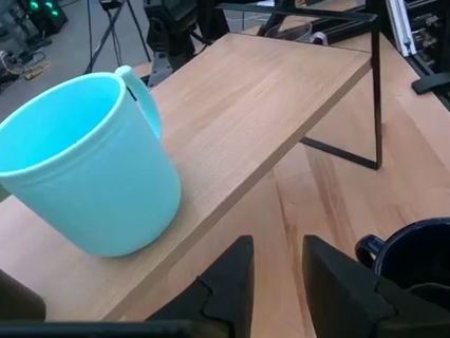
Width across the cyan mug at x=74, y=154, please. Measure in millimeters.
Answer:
111 mm
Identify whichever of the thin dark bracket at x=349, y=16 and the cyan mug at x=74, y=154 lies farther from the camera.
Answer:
the thin dark bracket
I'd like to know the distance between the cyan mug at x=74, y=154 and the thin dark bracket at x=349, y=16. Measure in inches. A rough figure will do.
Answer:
10 in
